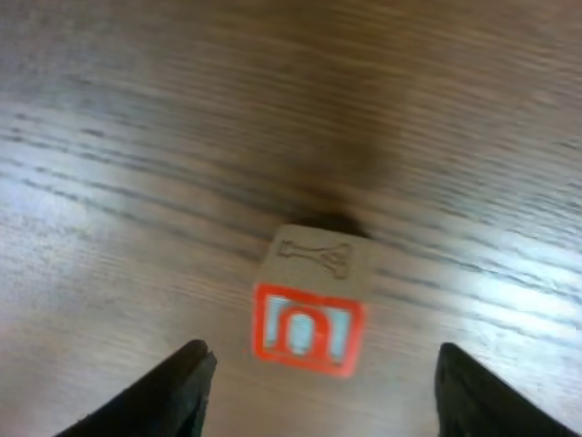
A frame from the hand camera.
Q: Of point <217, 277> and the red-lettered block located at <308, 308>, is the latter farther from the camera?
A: no
